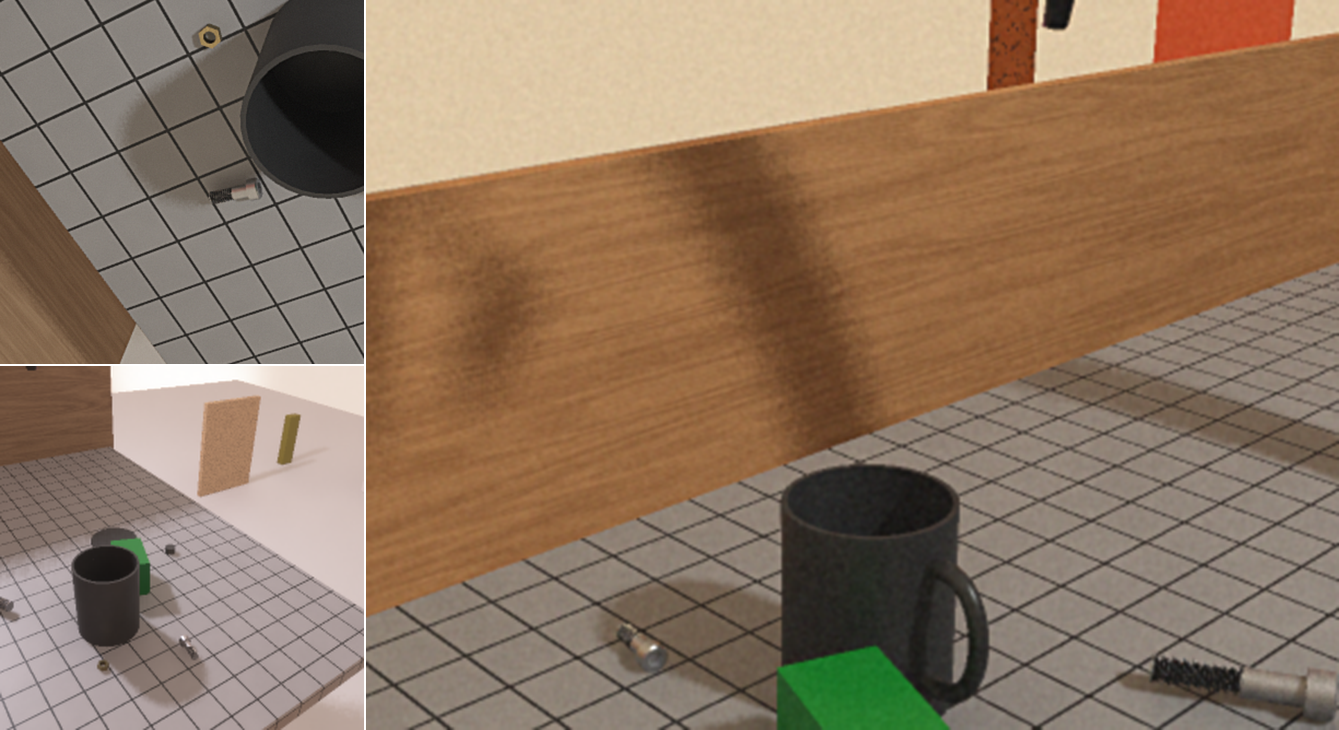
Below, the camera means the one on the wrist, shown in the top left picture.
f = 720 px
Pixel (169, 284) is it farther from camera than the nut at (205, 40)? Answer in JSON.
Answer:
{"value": true}
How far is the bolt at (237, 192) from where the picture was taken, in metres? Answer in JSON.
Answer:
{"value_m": 0.505}
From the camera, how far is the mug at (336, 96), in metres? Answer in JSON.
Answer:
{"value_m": 0.460}
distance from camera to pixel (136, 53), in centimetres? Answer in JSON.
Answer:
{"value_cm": 48.1}
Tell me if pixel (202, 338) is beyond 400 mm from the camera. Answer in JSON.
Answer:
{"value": true}
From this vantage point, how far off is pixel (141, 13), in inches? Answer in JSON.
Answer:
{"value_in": 18.4}
